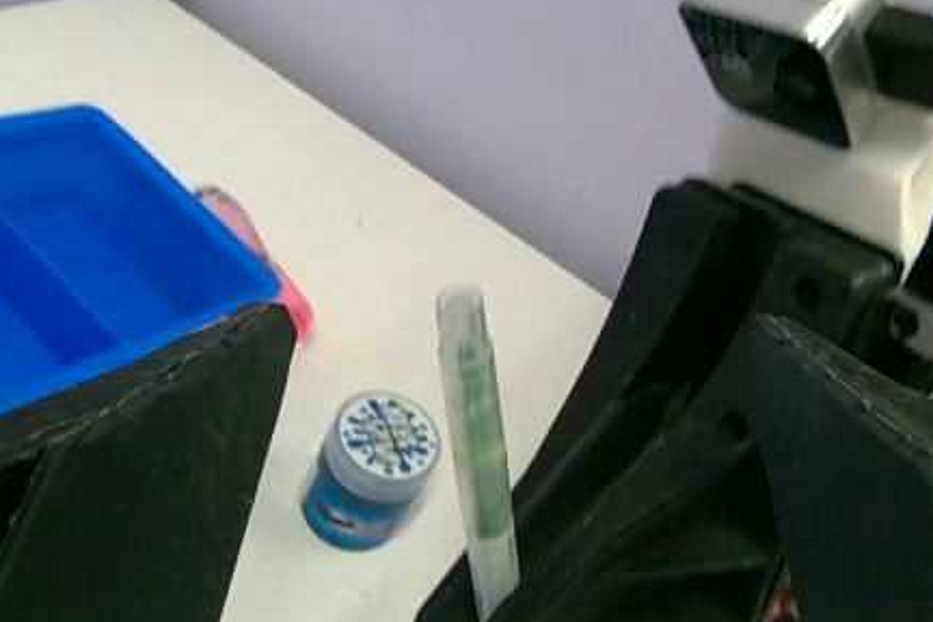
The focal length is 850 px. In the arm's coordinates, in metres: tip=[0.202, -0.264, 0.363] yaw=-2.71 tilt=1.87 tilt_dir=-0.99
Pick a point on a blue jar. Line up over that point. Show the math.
Blue jar: at (383, 443)
Going straight down, the gripper lands at: (484, 381)
Offset right in the image: about 0.030 m (measured parallel to the ground, though from here the point appears left of the landing spot)
Offset up in the image: about 0.222 m (measured parallel to the ground, though from here the point appears below the landing spot)
Image right, in the arm's axes = (cos(yaw), sin(yaw)) = (cos(-2.71), sin(-2.71)) = (-0.908, -0.418)
Image up, in the arm's axes = (-sin(yaw), cos(yaw)) = (0.418, -0.908)
Move = offset right * image right + offset up * image up = 0.030 * (-0.908, -0.418) + 0.222 * (0.418, -0.908) = (0.066, -0.214) m
Target = tip + move = (0.202, -0.264) + (0.066, -0.214) = (0.268, -0.478) m
Distance to move = sqrt(0.066^2 + (-0.214)^2) = 0.224 m
Lined up before the move (within 0.02 m)? 0.224 >= 0.02, so no
